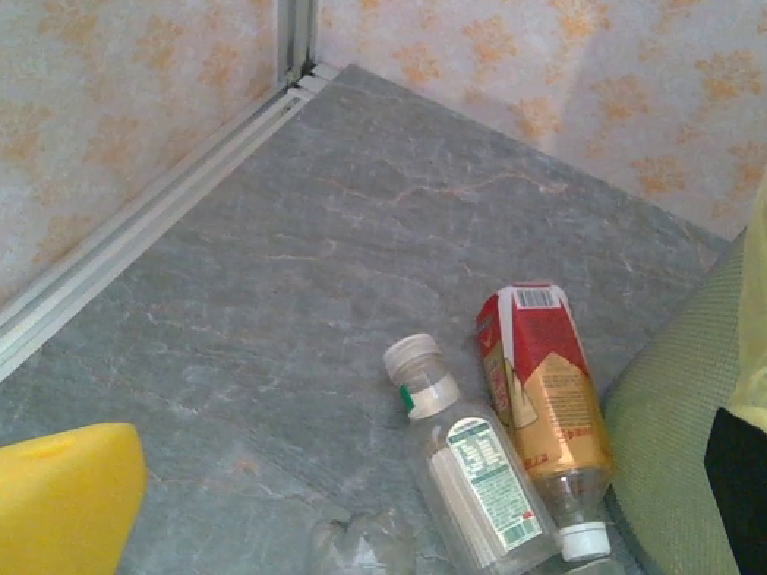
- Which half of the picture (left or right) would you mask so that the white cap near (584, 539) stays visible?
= left
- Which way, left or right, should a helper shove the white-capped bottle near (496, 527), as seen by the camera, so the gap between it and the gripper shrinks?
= left
